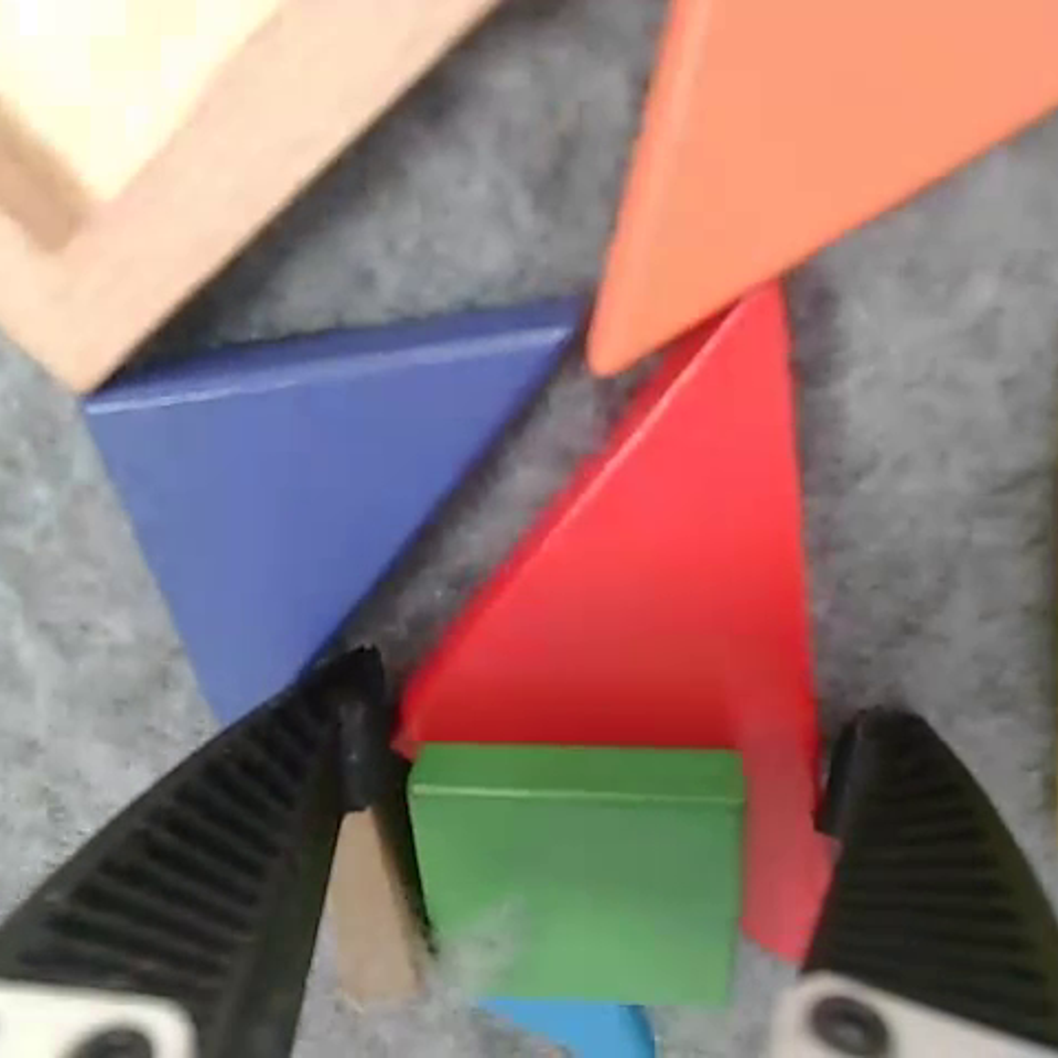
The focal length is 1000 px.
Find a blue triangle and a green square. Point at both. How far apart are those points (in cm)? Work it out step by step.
Blue triangle: pixel (303, 474), depth ~ 10.2 cm
Green square: pixel (574, 871), depth ~ 11.6 cm
Offset across the image ~ 5.4 cm
Depth offset = 11.6 - 10.2 = 1.4 cm
Straight-line distance = sqrt(offset across the image**2 + depth offset**2) = sqrt(5.4**2 + 1.4**2) = 5.6 cm
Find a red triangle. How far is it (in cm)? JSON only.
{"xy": [664, 574], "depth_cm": 10.2}
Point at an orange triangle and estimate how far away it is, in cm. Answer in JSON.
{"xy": [843, 109], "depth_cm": 7.5}
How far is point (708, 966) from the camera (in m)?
0.120
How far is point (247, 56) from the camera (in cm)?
8.1
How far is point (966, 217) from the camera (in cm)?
8.7
